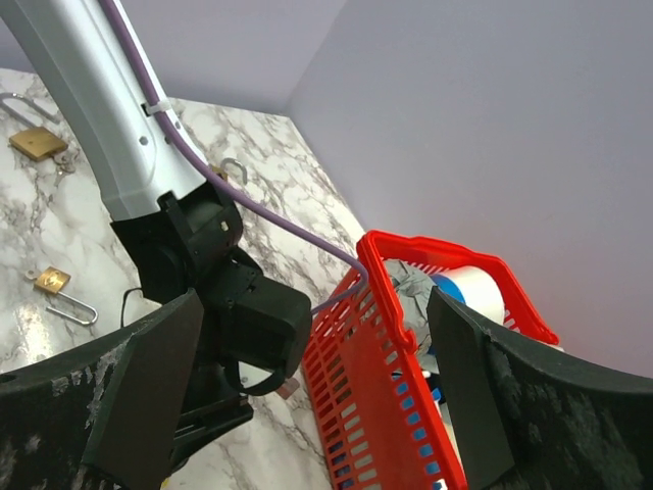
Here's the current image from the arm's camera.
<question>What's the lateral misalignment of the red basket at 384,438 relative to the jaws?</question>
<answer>6.6 centimeters to the right</answer>
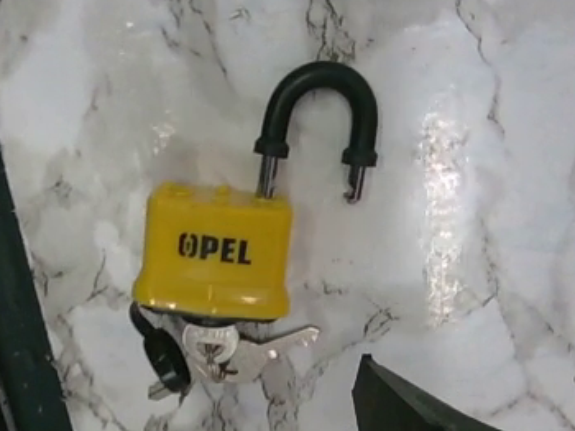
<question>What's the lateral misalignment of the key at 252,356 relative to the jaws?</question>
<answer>2.6 centimeters to the right</answer>
